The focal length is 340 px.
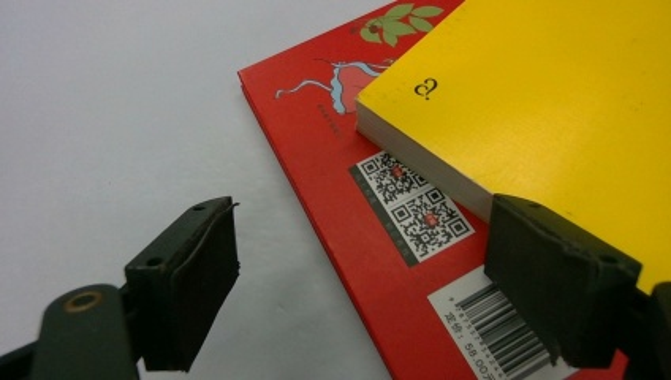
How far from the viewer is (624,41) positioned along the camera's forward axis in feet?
0.40

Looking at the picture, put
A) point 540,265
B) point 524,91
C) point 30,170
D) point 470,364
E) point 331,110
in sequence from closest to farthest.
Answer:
1. point 540,265
2. point 470,364
3. point 524,91
4. point 331,110
5. point 30,170

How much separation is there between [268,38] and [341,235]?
4.81 inches

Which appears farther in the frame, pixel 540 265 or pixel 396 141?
pixel 396 141

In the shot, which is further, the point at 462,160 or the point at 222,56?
the point at 222,56

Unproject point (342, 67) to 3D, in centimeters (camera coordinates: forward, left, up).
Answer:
(14.8, -0.3, 5.3)

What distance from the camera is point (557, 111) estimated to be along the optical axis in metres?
0.11

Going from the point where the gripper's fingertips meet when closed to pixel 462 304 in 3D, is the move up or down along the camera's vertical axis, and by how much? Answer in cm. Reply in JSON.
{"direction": "down", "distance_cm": 2.6}

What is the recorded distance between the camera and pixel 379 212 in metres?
0.12

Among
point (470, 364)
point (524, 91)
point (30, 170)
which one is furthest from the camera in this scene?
point (30, 170)

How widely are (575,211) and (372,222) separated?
5.6 cm

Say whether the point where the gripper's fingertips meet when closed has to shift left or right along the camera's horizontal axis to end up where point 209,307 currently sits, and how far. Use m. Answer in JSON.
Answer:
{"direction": "left", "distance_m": 0.038}

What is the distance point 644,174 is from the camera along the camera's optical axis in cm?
10.0

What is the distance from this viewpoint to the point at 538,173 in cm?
10.0

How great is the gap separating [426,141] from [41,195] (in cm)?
16.7

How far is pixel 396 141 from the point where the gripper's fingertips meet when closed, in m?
0.03

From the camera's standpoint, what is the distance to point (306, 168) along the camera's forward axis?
128 millimetres

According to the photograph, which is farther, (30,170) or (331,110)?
(30,170)

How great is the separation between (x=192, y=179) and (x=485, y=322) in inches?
4.79

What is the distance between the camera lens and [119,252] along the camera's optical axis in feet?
0.44

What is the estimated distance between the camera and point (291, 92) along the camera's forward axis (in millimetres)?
146

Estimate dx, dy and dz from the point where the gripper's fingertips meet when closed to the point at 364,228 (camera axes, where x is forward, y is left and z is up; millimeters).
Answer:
(1, 0, -5)

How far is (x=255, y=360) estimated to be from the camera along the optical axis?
0.362 ft

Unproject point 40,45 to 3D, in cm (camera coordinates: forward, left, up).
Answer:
(20.3, 17.6, 8.6)

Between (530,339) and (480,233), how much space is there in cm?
3.2

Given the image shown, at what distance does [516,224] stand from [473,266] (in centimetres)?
3.2

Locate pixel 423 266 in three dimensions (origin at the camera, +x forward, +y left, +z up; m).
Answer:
(0.106, -0.027, -0.024)
